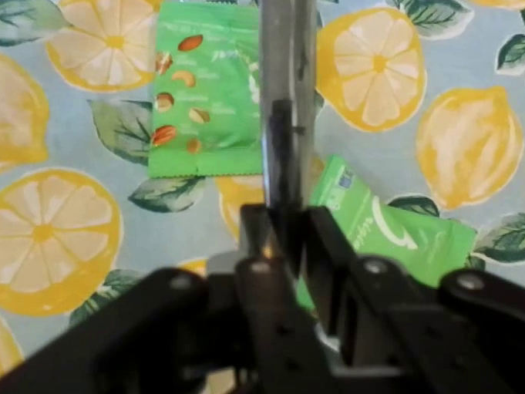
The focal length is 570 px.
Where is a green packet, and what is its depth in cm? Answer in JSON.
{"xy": [206, 79], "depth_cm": 30.9}
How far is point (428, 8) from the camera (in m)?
0.35
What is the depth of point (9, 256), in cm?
28.9
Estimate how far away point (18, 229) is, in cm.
29.3
